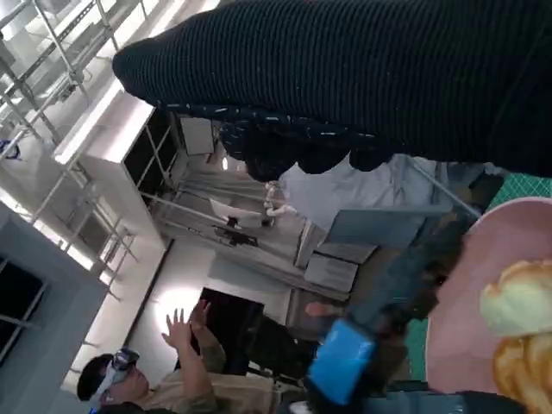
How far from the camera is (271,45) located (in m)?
0.09

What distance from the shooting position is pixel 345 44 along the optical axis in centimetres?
8.6

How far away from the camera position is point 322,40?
0.09 meters

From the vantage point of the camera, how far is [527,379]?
245mm

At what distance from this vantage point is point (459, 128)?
82mm

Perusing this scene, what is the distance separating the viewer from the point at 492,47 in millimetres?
73

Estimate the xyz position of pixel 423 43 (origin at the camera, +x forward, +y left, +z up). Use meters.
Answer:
(0.078, -0.034, 0.037)

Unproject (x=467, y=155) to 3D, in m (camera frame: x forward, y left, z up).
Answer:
(0.087, -0.048, 0.013)

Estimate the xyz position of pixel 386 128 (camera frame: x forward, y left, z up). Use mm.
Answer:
(89, -29, 20)

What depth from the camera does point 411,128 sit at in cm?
8.7

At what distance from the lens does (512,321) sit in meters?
0.26

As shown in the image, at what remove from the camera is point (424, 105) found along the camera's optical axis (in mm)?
83
